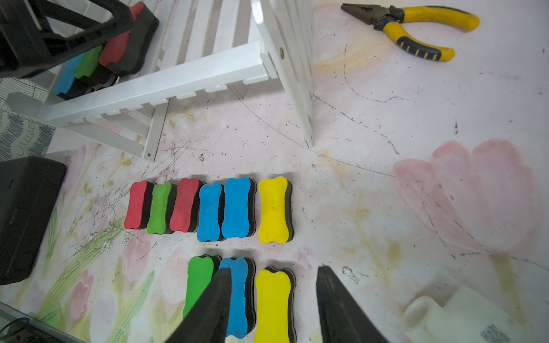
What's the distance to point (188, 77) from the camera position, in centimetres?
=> Approximately 14.6 centimetres
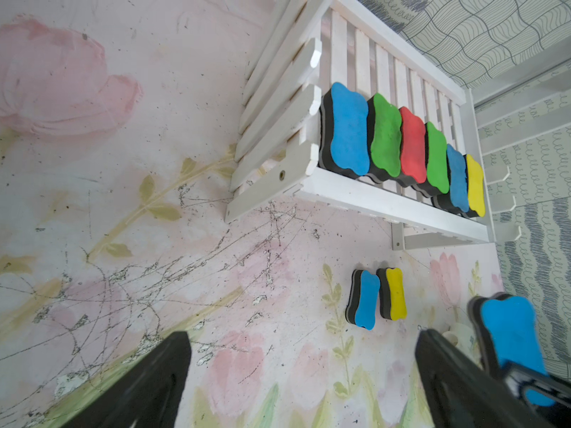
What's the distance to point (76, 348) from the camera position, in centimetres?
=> Approximately 20.7 centimetres
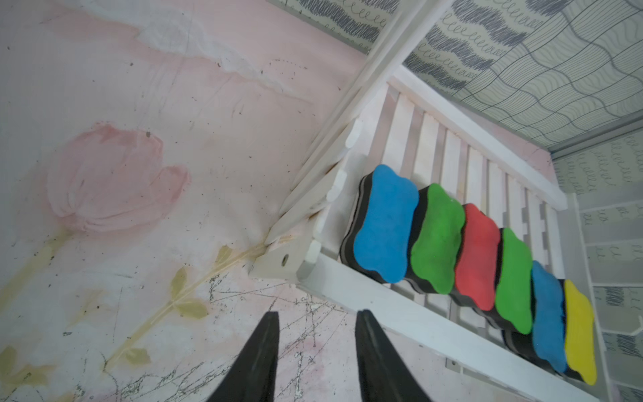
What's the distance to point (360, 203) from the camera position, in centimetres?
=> Approximately 14.6 centimetres
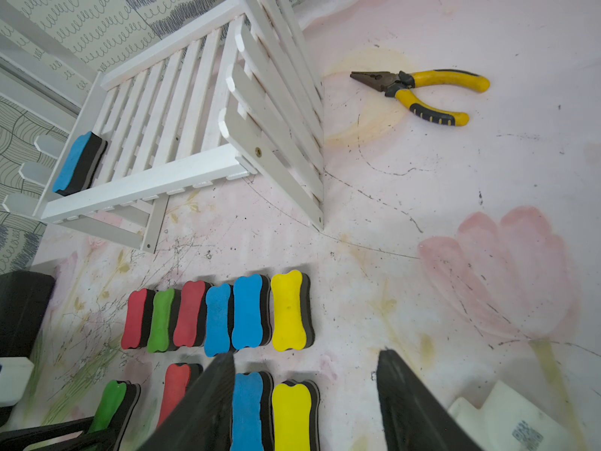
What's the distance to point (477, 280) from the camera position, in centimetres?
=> Approximately 21.1 centimetres
